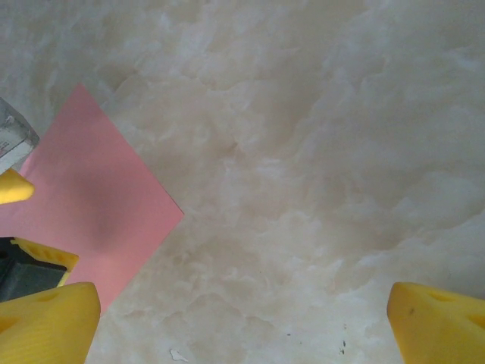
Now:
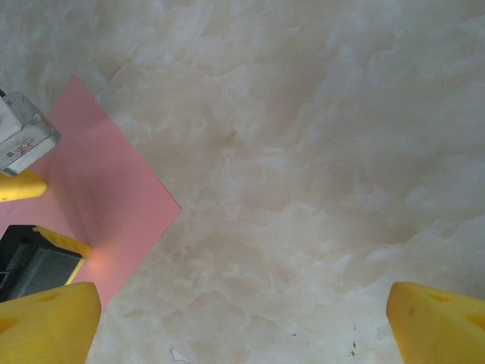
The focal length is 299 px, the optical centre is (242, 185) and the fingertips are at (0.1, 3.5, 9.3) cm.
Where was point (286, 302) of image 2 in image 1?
[282, 303]
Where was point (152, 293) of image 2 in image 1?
[152, 295]
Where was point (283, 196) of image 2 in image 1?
[280, 205]
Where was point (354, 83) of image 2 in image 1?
[347, 102]
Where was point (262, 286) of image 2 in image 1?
[259, 288]
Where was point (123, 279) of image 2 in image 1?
[124, 281]
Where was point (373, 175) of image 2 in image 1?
[364, 187]
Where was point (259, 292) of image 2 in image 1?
[256, 294]
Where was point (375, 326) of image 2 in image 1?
[364, 326]
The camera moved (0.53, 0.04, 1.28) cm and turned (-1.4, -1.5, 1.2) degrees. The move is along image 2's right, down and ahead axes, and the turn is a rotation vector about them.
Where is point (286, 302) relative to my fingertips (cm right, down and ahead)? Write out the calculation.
Same point in image 1: (282, 303)
Lens distortion: small
Without the rotation = (282, 303) rotated by (1.4, 1.5, -1.2) degrees = (292, 294)
Shift in y = 294 - 302 = -8 px, too small to triangulate
Estimated depth ≈ 17.4 cm
Right of the camera = (x - centre x) * depth / focal length = (286 - 242) * 17.4 / 299 = 2.6 cm
Down from the camera = (y - centre y) * depth / focal length = (302 - 185) * 17.4 / 299 = 6.8 cm
Offset = (right, down, depth) - fingertips = (2.6, 6.8, 17.4) - (0.1, 3.5, 9.3) = (2.5, 3.3, 8.1) cm
Between the fingers? no
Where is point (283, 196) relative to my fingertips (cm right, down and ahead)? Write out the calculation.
Same point in image 1: (280, 205)
Lens distortion: small
Without the rotation = (280, 205) rotated by (1.4, 1.5, -1.2) degrees = (288, 197)
Shift in x = 288 - 283 = 5 px, too small to triangulate
Estimated depth ≈ 18.1 cm
Right of the camera = (x - centre x) * depth / focal length = (283 - 242) * 18.1 / 299 = 2.5 cm
Down from the camera = (y - centre y) * depth / focal length = (196 - 185) * 18.1 / 299 = 0.7 cm
Offset = (right, down, depth) - fingertips = (2.5, 0.7, 18.1) - (0.1, 3.5, 9.3) = (2.4, -2.8, 8.8) cm
Between the fingers? no
